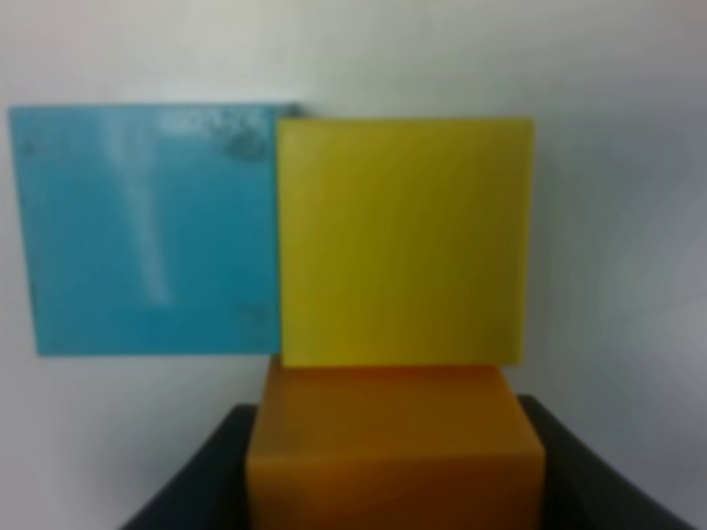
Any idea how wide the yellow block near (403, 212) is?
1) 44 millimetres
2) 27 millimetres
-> 1
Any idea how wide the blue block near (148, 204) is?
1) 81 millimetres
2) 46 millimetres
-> 2
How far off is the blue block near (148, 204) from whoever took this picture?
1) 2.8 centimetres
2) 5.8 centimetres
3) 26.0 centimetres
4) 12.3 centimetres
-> 4
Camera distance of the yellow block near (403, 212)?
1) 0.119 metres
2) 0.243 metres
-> 1
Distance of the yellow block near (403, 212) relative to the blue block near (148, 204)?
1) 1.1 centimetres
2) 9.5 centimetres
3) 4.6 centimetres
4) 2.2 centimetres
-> 3
